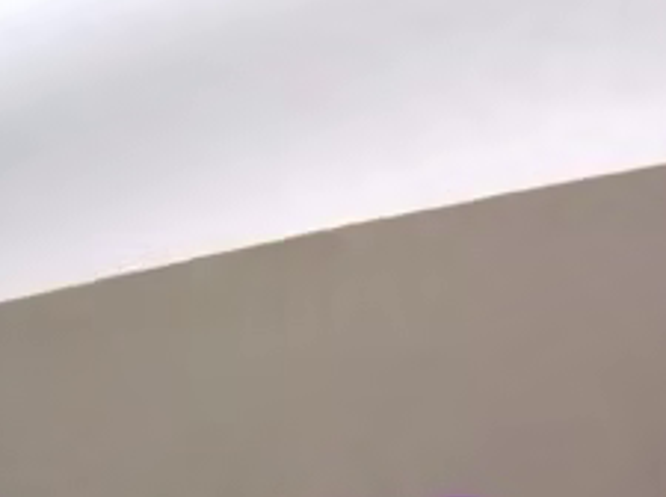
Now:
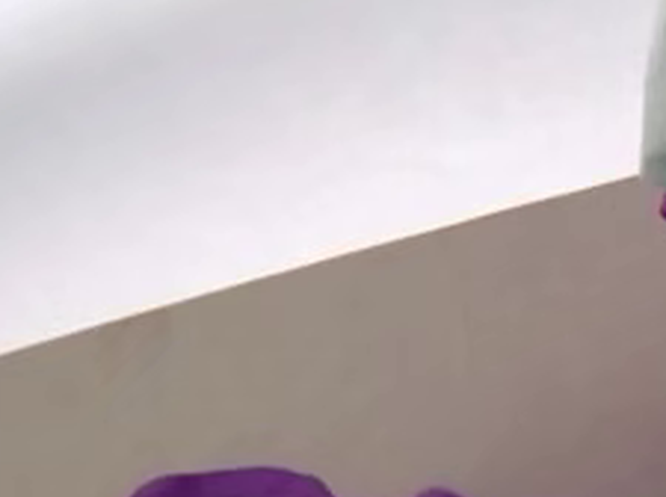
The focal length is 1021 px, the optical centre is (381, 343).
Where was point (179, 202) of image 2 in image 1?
[354, 131]
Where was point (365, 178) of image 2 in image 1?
[537, 122]
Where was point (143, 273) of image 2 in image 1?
[311, 197]
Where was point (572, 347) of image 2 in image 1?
out of view
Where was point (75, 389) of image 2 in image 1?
[243, 300]
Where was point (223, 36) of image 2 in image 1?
out of view
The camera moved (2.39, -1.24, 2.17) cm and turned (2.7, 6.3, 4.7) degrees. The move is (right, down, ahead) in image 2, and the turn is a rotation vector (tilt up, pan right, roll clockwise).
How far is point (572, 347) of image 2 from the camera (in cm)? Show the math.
In image 1: out of view, so can't triangulate
Estimated depth ~ 39.7 cm
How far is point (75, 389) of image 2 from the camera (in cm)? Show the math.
In image 1: (243, 300)
Lens distortion: too large to triangulate
Estimated depth ~ 49.6 cm
